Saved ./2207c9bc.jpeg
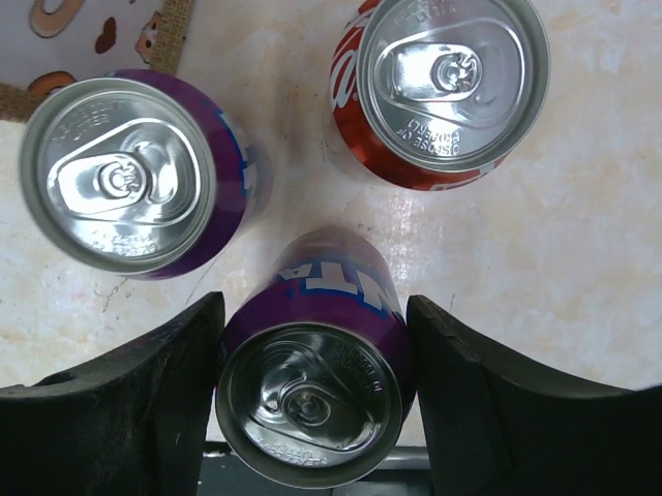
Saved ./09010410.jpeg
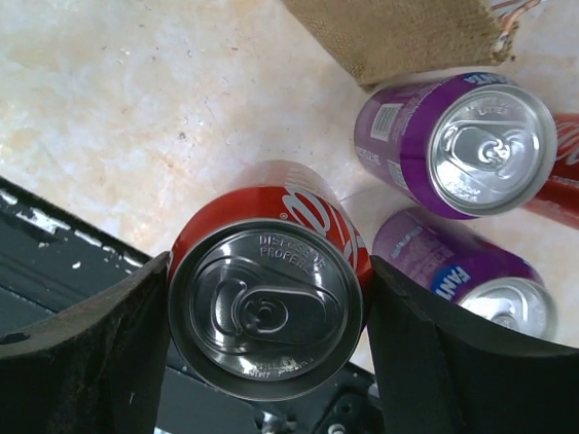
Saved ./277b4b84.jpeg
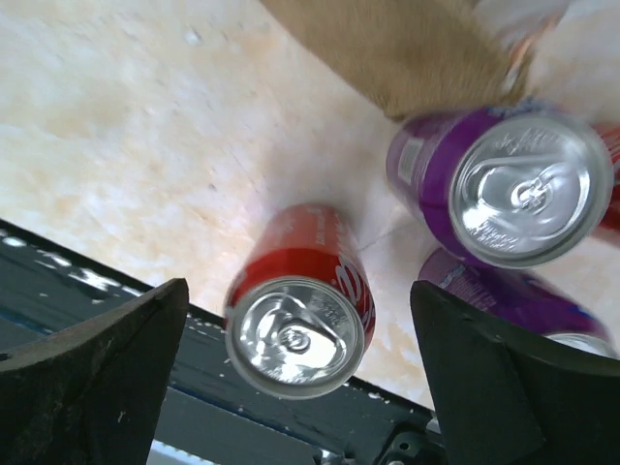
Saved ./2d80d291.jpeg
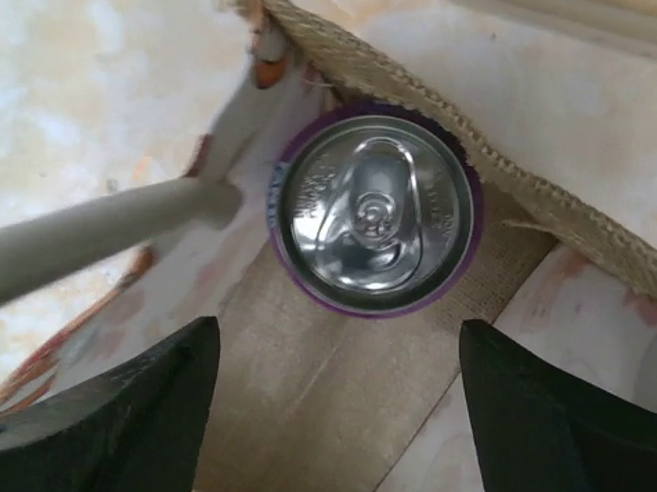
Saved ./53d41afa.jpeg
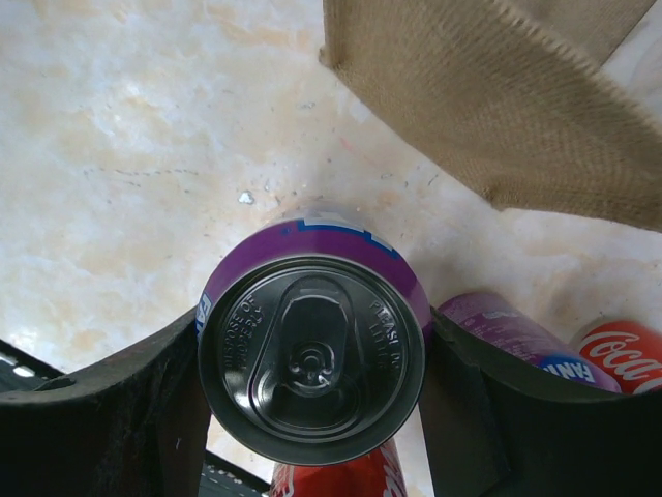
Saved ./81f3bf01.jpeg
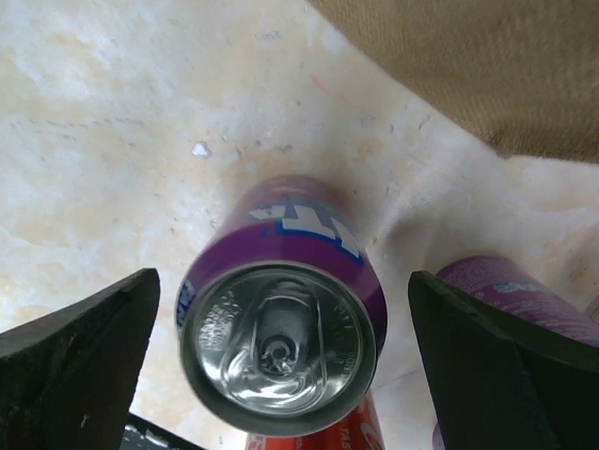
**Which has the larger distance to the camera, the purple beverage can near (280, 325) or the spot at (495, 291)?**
Of the purple beverage can near (280, 325) and the spot at (495, 291), the camera is farther from the spot at (495, 291).

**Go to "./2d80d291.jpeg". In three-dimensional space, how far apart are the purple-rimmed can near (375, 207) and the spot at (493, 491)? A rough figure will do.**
A straight line from the purple-rimmed can near (375, 207) to the spot at (493, 491) would be 8 centimetres long.

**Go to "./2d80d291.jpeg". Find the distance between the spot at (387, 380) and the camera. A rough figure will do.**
The spot at (387, 380) is at a depth of 27 centimetres.

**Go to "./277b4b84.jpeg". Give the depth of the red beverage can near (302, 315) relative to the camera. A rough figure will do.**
The range from the camera to the red beverage can near (302, 315) is 14 centimetres.

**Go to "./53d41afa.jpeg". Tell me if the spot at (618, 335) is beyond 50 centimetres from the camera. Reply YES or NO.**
NO

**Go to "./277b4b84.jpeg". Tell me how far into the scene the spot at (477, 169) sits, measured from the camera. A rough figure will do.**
From the lens, the spot at (477, 169) is about 13 centimetres away.

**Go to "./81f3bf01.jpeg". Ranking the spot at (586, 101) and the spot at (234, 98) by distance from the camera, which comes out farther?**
Between the spot at (586, 101) and the spot at (234, 98), the object deeper in the scene is the spot at (234, 98).

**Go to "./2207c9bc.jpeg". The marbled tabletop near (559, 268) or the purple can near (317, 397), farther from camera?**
Between the marbled tabletop near (559, 268) and the purple can near (317, 397), the greater distance from the camera belongs to the marbled tabletop.

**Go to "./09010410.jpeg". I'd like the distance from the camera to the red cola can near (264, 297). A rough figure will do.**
The red cola can near (264, 297) has a depth from the camera of 11 centimetres.

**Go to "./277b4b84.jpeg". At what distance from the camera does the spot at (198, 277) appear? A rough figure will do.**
The spot at (198, 277) lies at roughly 27 centimetres from the camera.

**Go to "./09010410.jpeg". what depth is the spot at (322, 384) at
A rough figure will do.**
The camera is separated from the spot at (322, 384) by 12 centimetres.

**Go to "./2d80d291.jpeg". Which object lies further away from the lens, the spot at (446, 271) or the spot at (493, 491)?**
Between the spot at (446, 271) and the spot at (493, 491), the one lying at greater depth is the spot at (446, 271).

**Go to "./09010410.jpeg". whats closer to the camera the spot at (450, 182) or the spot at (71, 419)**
Between the spot at (450, 182) and the spot at (71, 419), the one more in the foreground is the spot at (71, 419).

